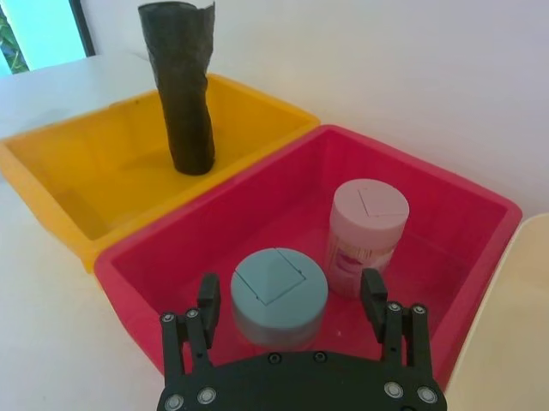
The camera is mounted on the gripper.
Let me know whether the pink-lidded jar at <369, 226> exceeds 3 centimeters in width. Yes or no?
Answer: Yes.
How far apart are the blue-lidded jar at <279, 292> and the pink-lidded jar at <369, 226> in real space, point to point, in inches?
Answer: 2.9 inches.
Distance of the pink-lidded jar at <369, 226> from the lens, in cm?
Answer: 20.3 centimeters.
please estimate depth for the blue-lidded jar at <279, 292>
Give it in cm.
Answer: 16.4 centimeters.
